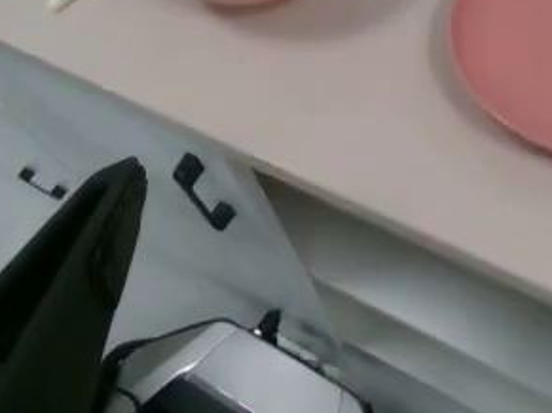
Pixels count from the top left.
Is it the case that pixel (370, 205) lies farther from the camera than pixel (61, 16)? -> No
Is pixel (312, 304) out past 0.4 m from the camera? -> Yes
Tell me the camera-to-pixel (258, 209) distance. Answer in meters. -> Its depth is about 0.519 m.
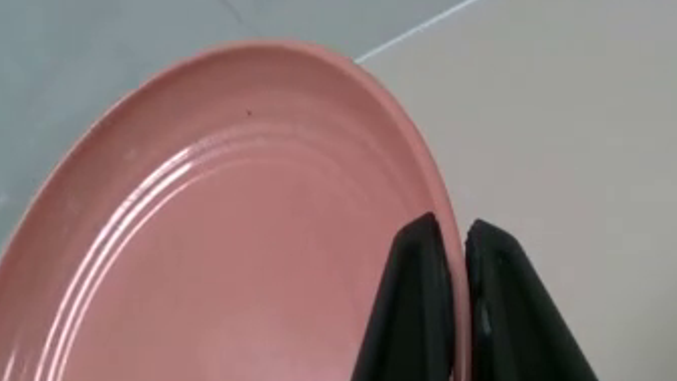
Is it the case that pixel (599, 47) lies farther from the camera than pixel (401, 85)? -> No
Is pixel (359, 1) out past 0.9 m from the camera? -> No
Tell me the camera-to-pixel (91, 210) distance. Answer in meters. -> Its depth is about 0.193 m.
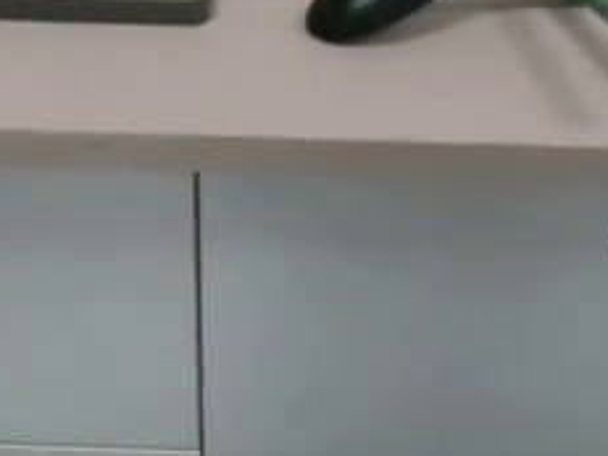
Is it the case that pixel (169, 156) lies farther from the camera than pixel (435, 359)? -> No
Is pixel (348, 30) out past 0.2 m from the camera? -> Yes
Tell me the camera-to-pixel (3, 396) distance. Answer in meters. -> Its depth is about 0.439 m.
